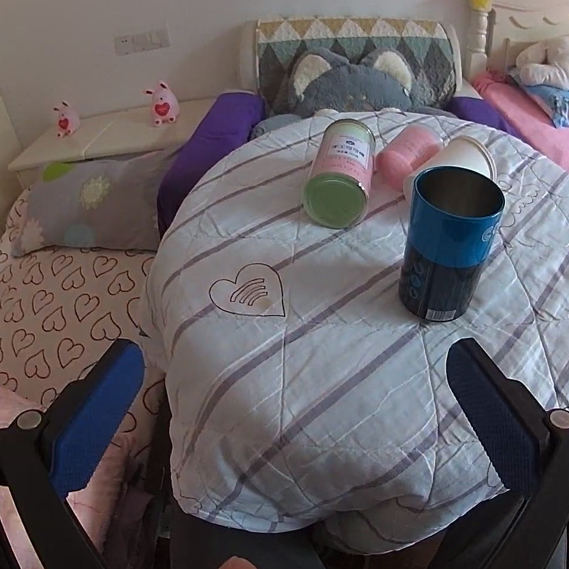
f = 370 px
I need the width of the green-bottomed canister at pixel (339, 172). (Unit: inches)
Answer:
The green-bottomed canister at pixel (339, 172): about 2.3 in.
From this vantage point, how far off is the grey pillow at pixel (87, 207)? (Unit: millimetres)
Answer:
I'd say 1020 mm.
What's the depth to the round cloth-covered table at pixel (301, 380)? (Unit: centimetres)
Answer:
The depth is 24.9 cm.
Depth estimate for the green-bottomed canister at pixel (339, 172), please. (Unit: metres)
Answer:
That's 0.338 m.
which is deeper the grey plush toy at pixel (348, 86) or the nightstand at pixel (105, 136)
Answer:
The nightstand, it's more distant.
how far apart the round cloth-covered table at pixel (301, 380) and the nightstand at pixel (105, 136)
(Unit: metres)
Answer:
About 1.364 m apart.
